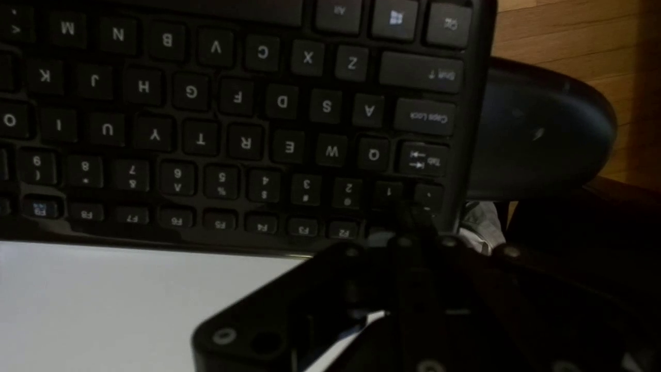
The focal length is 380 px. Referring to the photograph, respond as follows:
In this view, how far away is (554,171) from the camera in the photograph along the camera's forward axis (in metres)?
0.275

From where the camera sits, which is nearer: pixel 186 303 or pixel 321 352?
pixel 321 352

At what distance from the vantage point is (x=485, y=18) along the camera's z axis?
0.533ft

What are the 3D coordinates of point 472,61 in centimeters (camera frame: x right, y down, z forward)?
(6.1, -5.5, 16.6)

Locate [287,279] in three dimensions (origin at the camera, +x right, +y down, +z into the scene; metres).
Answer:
(-0.013, 0.026, 0.107)

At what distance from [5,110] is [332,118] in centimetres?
13.2

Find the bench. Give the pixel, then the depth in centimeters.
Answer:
(104, 305), 19.8 centimeters

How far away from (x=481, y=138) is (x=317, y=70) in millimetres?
143

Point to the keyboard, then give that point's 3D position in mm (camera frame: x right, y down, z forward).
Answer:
[232,119], at (-43, -30, 164)

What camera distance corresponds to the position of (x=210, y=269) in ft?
0.652

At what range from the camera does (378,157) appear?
170mm

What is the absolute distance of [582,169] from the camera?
0.913ft

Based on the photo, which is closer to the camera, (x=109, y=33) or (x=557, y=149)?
(x=109, y=33)

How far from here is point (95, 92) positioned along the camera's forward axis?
155 millimetres

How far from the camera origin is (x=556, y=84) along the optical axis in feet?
0.818

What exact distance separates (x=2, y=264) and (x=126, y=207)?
3.19 inches

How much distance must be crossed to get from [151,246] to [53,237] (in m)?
0.042

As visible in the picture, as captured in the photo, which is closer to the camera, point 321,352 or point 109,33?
point 321,352

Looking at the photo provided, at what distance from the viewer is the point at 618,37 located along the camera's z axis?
35.73 inches
